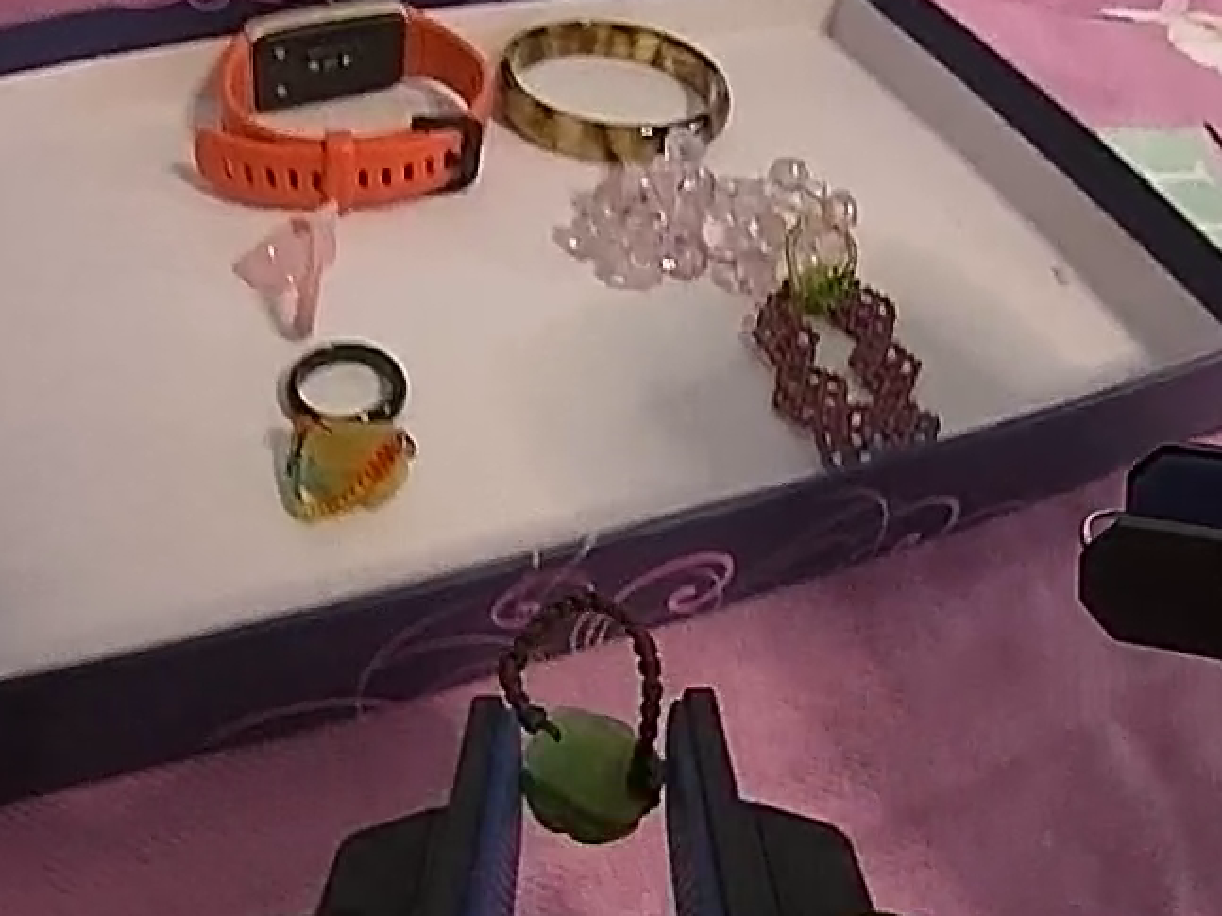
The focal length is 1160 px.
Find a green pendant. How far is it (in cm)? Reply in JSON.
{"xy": [590, 788], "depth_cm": 12.2}
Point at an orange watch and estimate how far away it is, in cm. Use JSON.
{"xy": [359, 48], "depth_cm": 27.7}
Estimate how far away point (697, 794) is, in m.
0.102
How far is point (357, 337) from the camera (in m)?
0.226
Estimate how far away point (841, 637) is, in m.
0.191
